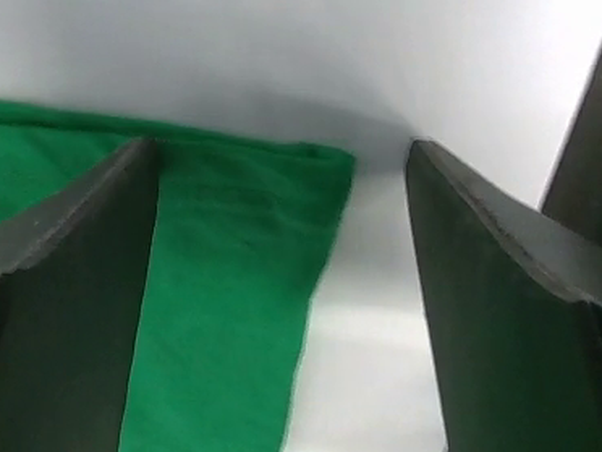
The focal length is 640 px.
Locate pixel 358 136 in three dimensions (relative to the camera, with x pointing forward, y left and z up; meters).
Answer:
(0.144, -0.013, 0.020)

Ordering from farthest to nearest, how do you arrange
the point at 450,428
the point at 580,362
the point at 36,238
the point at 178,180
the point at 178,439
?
the point at 178,439, the point at 178,180, the point at 450,428, the point at 36,238, the point at 580,362

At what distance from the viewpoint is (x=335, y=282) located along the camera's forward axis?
165 millimetres

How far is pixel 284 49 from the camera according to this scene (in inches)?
5.26

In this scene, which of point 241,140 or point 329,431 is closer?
point 241,140

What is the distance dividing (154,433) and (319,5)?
0.459ft

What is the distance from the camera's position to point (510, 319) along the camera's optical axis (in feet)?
0.274

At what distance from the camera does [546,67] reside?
5.30 inches

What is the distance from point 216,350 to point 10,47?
0.319ft

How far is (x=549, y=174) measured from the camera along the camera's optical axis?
0.146 metres

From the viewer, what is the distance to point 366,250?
0.521 ft

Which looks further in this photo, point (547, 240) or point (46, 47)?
point (46, 47)

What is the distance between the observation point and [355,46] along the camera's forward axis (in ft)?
0.436

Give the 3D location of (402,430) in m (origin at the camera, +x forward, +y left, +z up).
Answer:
(0.189, -0.029, -0.059)

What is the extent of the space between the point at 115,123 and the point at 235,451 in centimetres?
11.4

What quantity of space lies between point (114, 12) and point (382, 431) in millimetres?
136

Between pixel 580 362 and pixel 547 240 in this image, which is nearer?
pixel 580 362

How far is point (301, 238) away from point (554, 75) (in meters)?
0.069

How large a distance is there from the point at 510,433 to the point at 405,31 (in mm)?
82

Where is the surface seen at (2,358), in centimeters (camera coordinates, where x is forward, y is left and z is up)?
(7.2, 3.4, -1.5)

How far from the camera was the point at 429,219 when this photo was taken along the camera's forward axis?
124 mm

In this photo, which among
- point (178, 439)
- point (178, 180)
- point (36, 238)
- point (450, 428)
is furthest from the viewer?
point (178, 439)

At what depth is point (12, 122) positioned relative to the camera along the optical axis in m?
0.145
